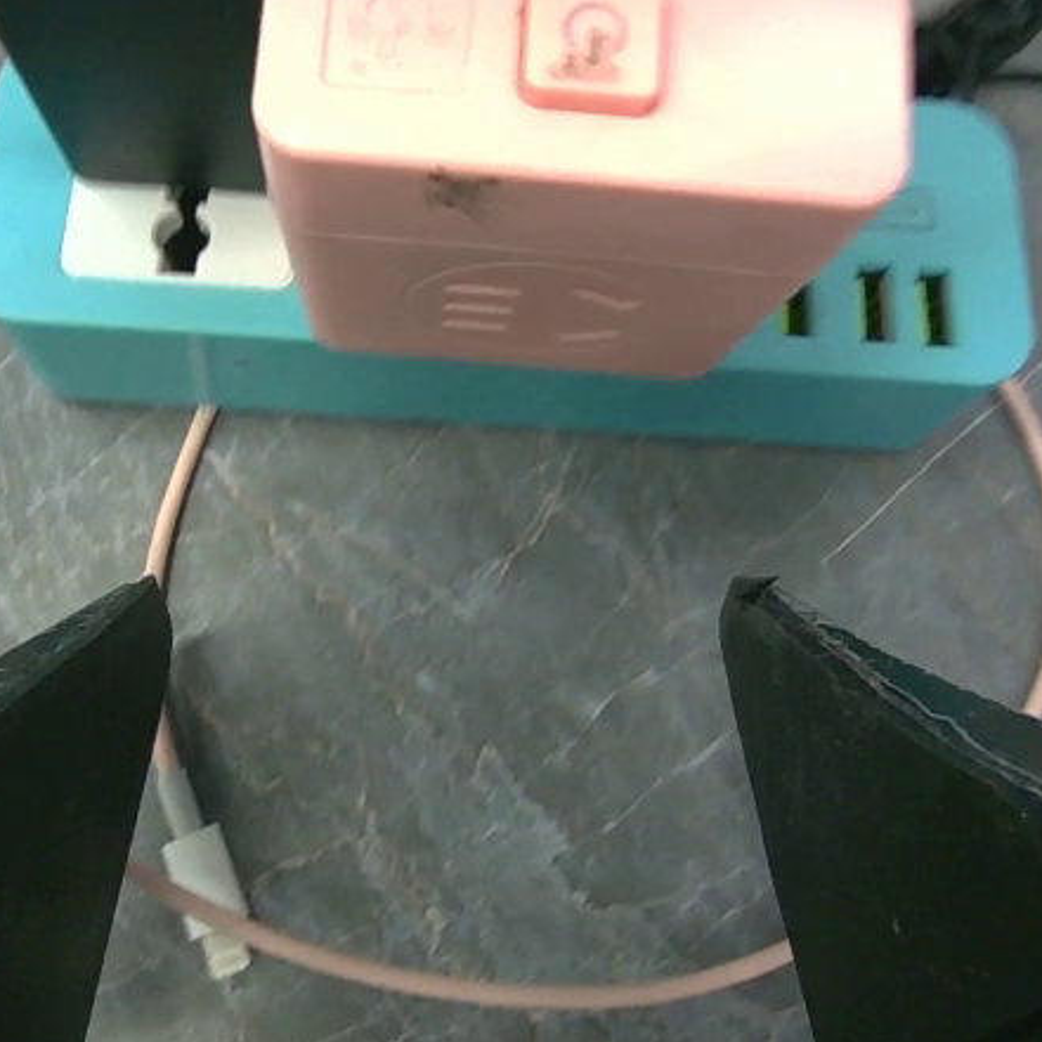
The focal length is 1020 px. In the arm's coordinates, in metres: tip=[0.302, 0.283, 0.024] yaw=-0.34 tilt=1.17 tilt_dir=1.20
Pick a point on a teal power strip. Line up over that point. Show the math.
Teal power strip: at (889, 343)
Where the gripper would land: (436, 622)
Offset right in the image ≈ 0.064 m
Offset up in the image ≈ 0.037 m
Image right, in the arm's axes = (cos(yaw), sin(yaw)) = (cos(-0.34), sin(-0.34)) = (0.943, -0.333)
Image up, in the arm's axes = (-sin(yaw), cos(yaw)) = (0.333, 0.943)
Move = offset right * image right + offset up * image up = 0.064 * (0.943, -0.333) + 0.037 * (0.333, 0.943) = (0.073, 0.014) m
Target = tip + move = (0.302, 0.283) + (0.073, 0.014) = (0.375, 0.297) m
Distance to move = sqrt(0.073^2 + 0.014^2) = 0.074 m
Already lined up (within 0.02 m)? 0.074 >= 0.02, so no
